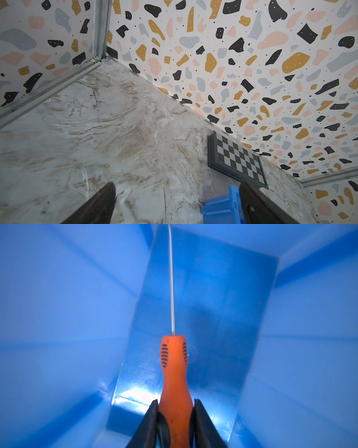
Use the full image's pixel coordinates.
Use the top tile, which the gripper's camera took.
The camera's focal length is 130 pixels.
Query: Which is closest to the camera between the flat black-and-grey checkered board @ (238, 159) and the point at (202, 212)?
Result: point at (202, 212)
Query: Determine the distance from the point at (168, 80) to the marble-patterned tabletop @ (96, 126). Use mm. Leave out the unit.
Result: 303
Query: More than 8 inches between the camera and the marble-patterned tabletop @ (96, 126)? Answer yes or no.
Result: yes
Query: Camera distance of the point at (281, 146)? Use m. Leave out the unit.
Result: 0.603
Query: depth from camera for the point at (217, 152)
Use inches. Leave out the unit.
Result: 16.7
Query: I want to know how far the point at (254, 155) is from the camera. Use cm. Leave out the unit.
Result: 52.7
